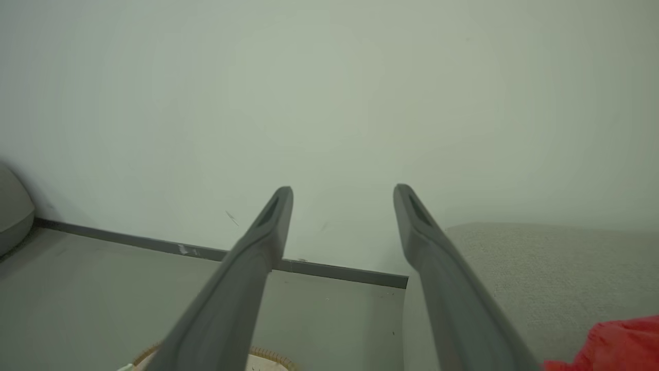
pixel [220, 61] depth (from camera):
46.4 cm
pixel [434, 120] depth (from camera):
43.7 cm
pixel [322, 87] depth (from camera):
44.9 cm
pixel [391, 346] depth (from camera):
54.5 cm
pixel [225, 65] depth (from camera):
46.6 cm
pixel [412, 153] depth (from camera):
47.4 cm
